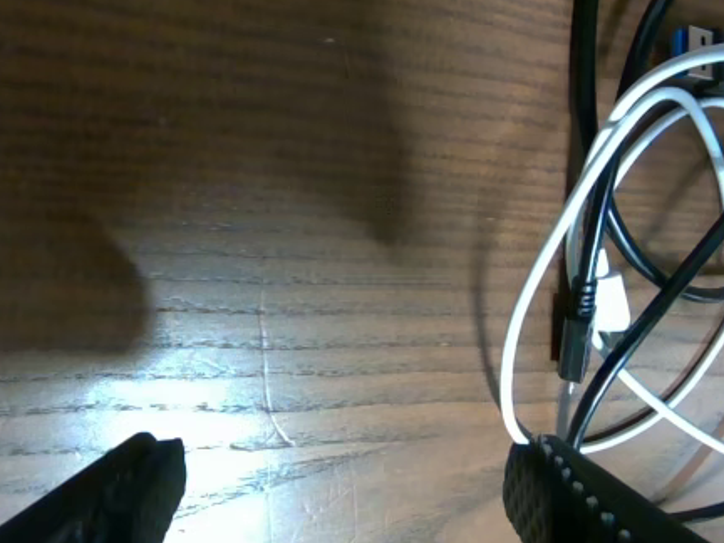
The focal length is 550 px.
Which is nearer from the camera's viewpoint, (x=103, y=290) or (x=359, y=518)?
(x=103, y=290)

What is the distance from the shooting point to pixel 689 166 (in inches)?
6.36

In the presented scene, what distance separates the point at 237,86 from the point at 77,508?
0.076 metres

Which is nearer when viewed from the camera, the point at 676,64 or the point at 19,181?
the point at 19,181

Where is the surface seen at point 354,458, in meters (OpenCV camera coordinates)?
(-0.002, 0.049, 0.142)

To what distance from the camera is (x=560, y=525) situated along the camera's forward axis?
0.268 feet

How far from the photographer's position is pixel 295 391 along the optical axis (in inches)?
5.09

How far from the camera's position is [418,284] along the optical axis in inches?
5.29

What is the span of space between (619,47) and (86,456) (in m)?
0.158

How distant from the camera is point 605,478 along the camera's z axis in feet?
0.250

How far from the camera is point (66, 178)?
97mm

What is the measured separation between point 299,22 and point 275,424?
89 millimetres

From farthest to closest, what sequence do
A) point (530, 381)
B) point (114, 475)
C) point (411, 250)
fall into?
point (530, 381)
point (411, 250)
point (114, 475)

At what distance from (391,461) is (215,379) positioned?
56 millimetres

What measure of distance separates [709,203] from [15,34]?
185mm

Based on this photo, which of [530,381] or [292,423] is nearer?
[292,423]

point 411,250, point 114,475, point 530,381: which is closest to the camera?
point 114,475

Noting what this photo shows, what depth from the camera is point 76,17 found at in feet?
0.296

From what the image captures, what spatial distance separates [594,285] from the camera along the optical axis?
14.9 centimetres

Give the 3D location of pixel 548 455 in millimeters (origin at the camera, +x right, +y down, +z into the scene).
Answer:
(30, 29, 88)

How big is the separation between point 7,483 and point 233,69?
95 mm

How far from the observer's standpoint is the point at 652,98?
0.447 ft

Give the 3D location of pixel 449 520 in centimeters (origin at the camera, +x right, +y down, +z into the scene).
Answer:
(2.6, 7.5, 16.4)
